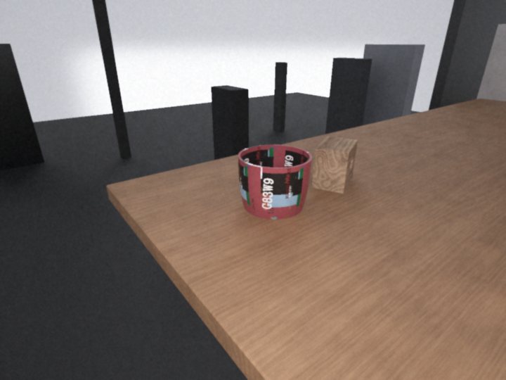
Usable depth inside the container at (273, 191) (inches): 3.0
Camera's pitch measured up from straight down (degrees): 65
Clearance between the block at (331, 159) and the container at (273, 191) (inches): 1.7
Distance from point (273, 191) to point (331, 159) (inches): 5.6
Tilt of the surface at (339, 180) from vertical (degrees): 0
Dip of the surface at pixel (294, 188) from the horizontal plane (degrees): 87
